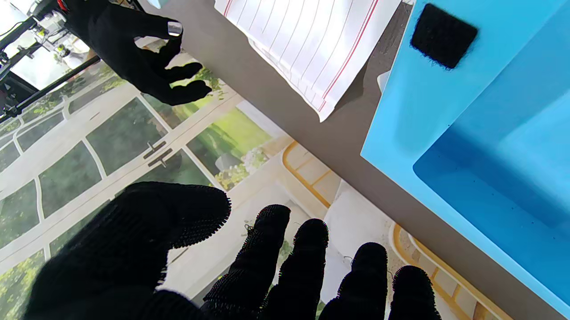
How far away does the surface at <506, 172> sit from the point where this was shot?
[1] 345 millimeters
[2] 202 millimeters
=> [2]
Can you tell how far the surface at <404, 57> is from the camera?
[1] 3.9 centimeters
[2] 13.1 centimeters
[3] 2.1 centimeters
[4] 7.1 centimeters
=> [2]
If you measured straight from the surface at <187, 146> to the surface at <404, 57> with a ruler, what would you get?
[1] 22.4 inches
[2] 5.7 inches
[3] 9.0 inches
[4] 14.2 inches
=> [1]
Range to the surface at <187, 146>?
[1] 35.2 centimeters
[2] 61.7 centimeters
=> [2]
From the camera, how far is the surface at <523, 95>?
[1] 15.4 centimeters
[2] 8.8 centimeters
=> [1]
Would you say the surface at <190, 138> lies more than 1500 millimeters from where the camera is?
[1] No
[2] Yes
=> [1]
